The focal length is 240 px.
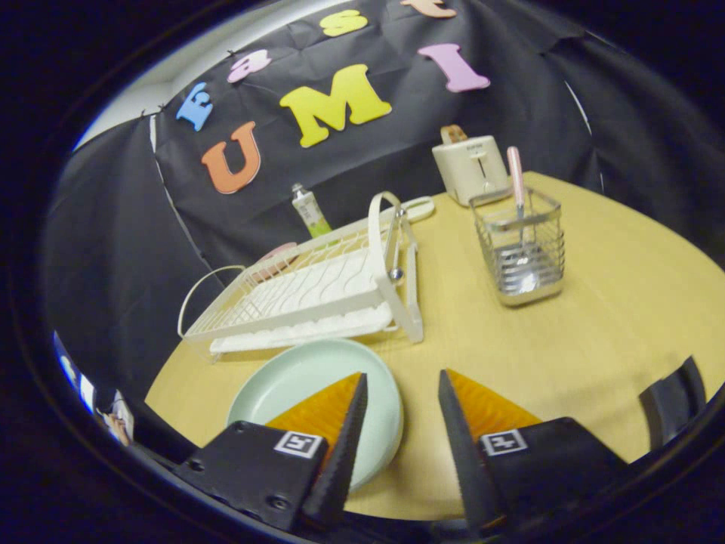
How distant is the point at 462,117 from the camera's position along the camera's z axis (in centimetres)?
56.5

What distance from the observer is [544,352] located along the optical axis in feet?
0.47

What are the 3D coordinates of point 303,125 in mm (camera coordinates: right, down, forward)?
(-237, -584, 688)

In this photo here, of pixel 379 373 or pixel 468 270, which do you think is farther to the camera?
pixel 468 270

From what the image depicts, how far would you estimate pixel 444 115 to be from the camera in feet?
1.89

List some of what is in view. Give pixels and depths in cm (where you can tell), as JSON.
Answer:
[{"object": "white wire dish rack", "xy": [315, 291]}, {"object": "cream-coloured toaster", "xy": [470, 168], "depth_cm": 39.5}, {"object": "pale mint-green round plate", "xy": [300, 378], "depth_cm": 23.8}, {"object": "small white-and-green tube", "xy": [310, 210], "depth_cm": 59.3}, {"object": "square silver wire basket", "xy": [522, 249]}]

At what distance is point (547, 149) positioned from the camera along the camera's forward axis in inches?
20.74

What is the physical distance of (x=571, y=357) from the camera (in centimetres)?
12.5

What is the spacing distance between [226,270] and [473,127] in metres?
1.20

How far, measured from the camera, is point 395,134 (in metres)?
0.65

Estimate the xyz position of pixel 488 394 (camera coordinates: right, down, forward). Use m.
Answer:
(0.060, 0.071, 0.094)

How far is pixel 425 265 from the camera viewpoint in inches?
13.90

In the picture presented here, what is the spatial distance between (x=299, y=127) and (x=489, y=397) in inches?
36.98

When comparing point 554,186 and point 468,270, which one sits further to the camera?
point 554,186

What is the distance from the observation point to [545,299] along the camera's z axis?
0.19m

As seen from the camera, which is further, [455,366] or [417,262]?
[417,262]

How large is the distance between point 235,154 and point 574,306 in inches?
43.93

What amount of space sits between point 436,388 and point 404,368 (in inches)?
1.67
